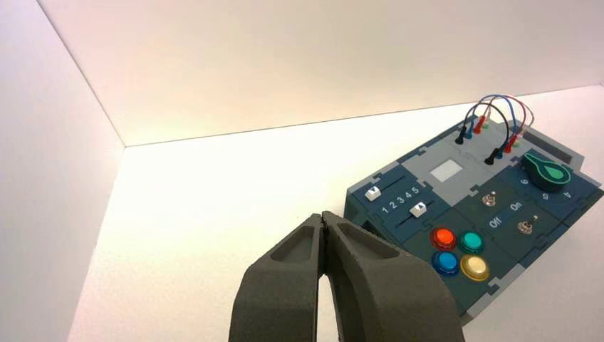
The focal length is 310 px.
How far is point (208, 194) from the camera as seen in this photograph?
56.5 centimetres

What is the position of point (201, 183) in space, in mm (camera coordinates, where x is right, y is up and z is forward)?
(-186, -20, 583)

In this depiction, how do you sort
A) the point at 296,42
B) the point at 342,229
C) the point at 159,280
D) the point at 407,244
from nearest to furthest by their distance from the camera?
the point at 342,229, the point at 407,244, the point at 159,280, the point at 296,42

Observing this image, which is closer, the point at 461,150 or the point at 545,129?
the point at 461,150

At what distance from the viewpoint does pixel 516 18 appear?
0.577m

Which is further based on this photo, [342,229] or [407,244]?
[407,244]

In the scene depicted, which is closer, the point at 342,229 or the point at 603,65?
the point at 342,229

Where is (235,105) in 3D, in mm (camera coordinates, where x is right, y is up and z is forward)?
(-131, 136, 622)

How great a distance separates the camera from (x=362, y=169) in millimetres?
589

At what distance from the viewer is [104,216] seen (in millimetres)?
541

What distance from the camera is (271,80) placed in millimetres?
593

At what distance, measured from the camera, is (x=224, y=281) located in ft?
1.496

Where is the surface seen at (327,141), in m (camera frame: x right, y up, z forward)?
(0.057, 0.065, 0.643)

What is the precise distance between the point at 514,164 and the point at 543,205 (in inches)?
2.98

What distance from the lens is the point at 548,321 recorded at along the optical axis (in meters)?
0.401

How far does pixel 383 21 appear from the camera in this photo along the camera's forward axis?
543 mm

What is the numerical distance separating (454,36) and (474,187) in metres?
0.316

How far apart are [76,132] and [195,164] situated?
201mm

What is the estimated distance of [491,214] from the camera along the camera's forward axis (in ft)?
1.352

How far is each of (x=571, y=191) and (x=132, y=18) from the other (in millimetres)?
702

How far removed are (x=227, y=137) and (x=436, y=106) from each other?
476 mm

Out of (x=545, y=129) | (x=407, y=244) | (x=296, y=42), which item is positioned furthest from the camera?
(x=545, y=129)

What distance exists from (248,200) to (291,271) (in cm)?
47.9
